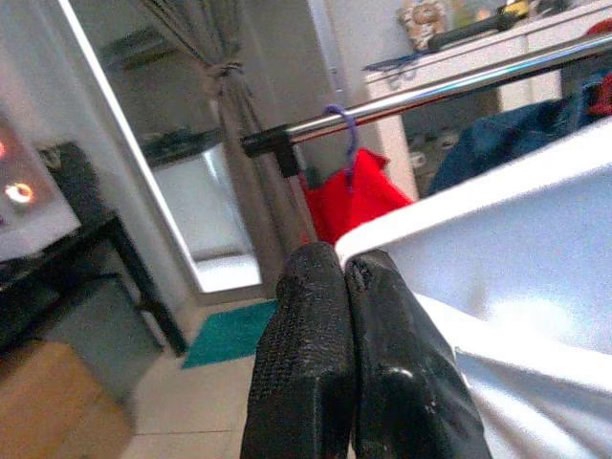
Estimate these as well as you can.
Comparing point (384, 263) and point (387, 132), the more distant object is point (387, 132).
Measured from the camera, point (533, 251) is 3.6 in away.
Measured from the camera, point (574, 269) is 3.6 in away.
